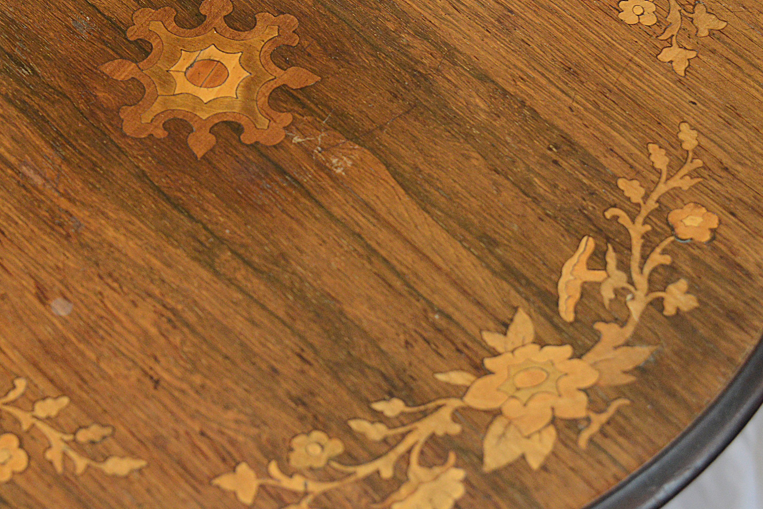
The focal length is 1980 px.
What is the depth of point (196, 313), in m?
0.746
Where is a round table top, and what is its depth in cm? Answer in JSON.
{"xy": [226, 176], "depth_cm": 78.8}
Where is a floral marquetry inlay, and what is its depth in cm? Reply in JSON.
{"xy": [510, 374], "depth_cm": 72.9}
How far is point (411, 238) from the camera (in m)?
0.765
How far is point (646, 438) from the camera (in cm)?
71.2
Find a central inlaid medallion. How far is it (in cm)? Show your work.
Position in the image: (208, 73)
Edges: (102, 71), (316, 76)
Size in the image = sqrt((316 - 102)**2 + (76 - 71)**2) = 214 px
True size ~ 8.9 cm
Distance from the camera = focal length * true size / size in the image = 1980 * 8.9 / 214 = 82.3 cm
